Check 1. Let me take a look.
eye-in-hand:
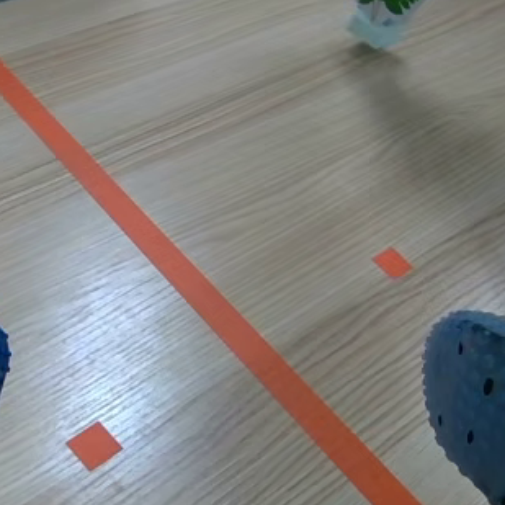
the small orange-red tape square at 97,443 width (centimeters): 2.0
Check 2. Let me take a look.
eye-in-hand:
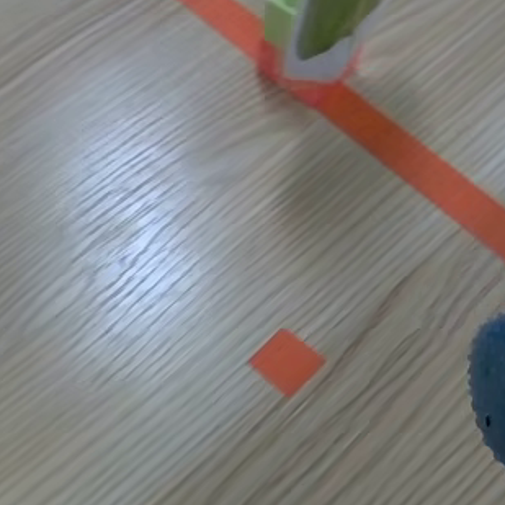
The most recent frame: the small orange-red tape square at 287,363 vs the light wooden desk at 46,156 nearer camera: small orange-red tape square
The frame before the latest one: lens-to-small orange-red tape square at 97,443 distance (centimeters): 31.4
